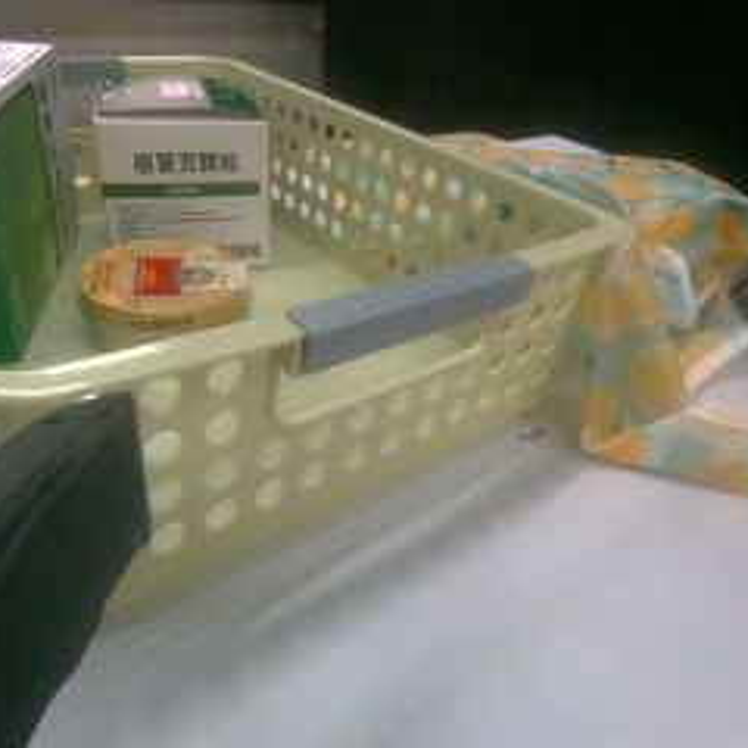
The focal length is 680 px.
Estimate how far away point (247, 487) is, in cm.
18.1
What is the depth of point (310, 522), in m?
0.211
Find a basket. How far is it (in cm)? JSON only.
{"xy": [419, 294], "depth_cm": 16.9}
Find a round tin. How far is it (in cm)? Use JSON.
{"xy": [163, 291], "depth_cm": 27.5}
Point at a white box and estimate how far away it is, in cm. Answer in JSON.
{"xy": [182, 169], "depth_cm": 31.0}
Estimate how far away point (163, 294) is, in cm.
27.2
